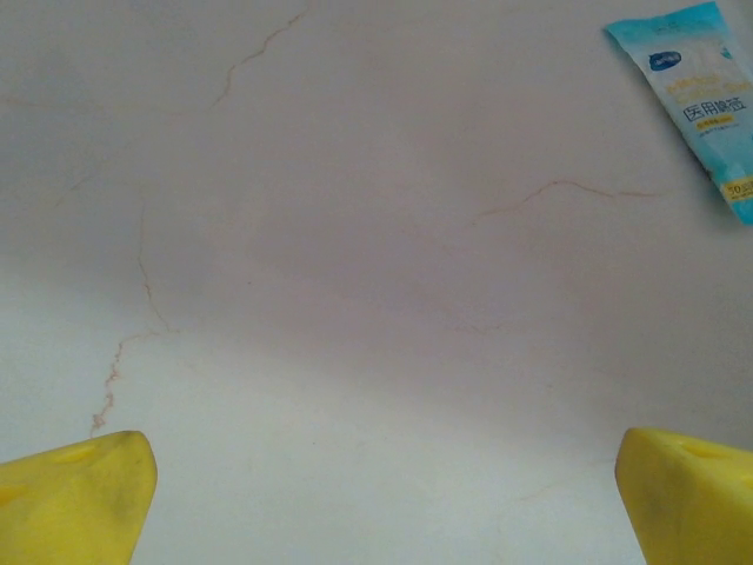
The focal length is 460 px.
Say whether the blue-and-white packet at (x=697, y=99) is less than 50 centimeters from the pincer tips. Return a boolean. True
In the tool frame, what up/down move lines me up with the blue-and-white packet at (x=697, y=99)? Up 4.9 centimeters
